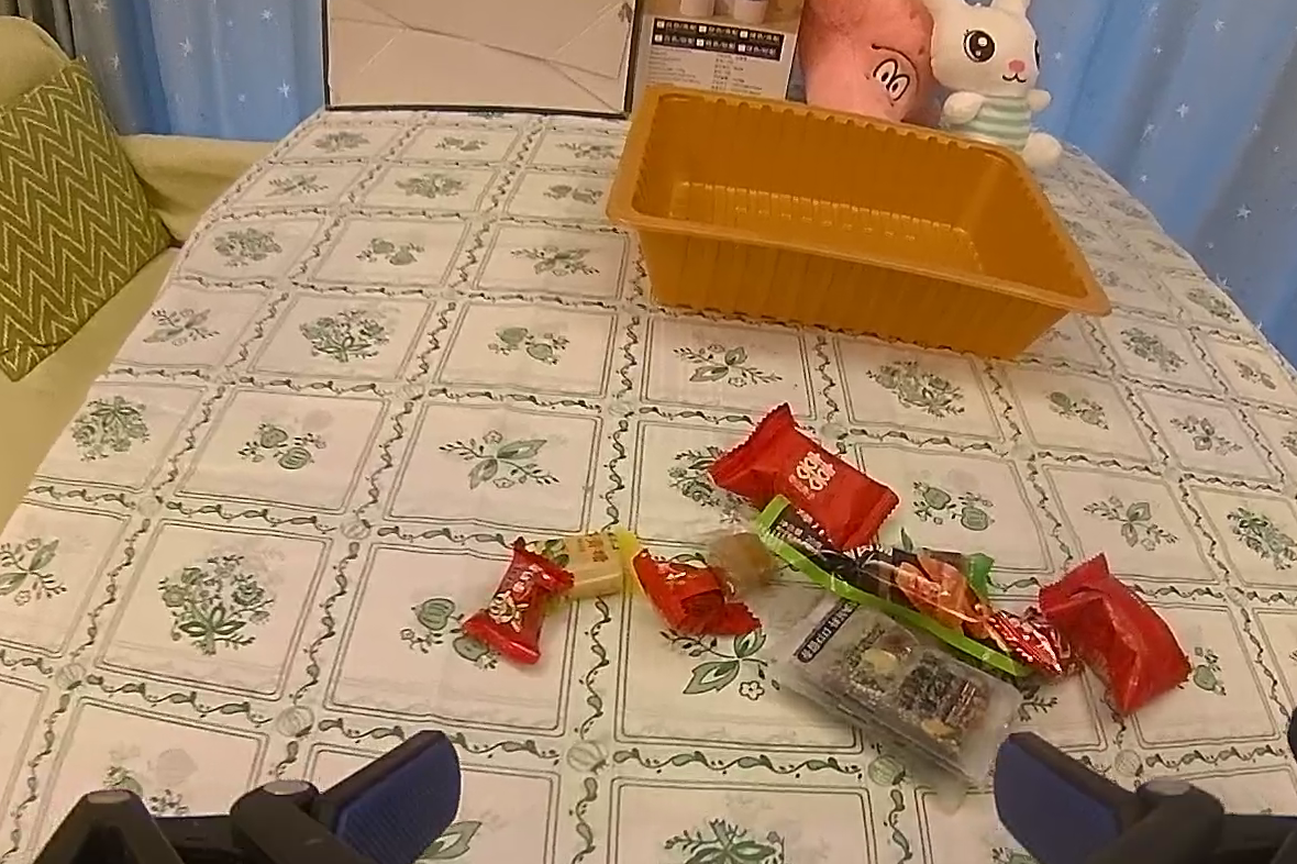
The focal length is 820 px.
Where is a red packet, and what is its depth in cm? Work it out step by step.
Position in the image: (508, 626)
Endpoints: (494, 651), (552, 561)
Size in the image = √((552 − 494)² + (651 − 561)²) = 107 px
Real size ≈ 3.8 cm
Depth = focal length × real size ÷ size in the image = 820 × 3.8 ÷ 107 = 29.1 cm
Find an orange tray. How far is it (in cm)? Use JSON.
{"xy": [758, 205], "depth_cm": 53.7}
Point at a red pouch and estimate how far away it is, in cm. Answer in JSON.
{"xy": [1119, 635], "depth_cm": 29.5}
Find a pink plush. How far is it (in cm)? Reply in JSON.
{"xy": [868, 25], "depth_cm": 61.3}
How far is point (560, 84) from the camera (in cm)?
60.7
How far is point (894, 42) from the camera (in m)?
0.621
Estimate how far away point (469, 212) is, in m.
0.481
